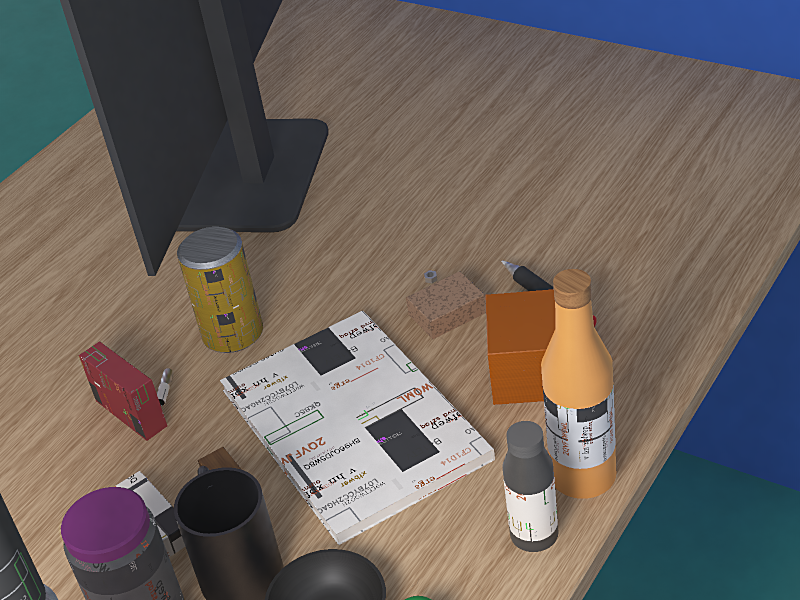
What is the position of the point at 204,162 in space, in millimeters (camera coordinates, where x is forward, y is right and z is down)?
(1523, -216, -152)

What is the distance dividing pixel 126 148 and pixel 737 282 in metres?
0.631

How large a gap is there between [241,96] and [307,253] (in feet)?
0.639

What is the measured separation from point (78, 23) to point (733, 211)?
0.728 metres

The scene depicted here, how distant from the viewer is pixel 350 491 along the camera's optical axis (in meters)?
1.254

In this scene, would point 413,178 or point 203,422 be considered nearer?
point 203,422

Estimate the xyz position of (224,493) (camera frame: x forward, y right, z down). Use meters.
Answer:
(1.195, -0.152, 0.167)

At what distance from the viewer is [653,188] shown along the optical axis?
155.9 cm

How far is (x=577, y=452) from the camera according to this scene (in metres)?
1.195

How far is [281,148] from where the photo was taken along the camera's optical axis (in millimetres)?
1696

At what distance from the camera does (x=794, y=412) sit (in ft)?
6.706

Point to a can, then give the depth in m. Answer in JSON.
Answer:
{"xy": [220, 289], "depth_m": 1.379}

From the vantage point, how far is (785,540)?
6.817 ft

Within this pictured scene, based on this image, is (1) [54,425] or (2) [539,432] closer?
(2) [539,432]

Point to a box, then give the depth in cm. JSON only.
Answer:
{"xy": [123, 390], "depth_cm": 132.2}

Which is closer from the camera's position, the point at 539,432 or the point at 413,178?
the point at 539,432

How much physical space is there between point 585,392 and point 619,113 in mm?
623

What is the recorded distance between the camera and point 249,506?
1202mm

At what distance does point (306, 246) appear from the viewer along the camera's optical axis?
155.9 centimetres
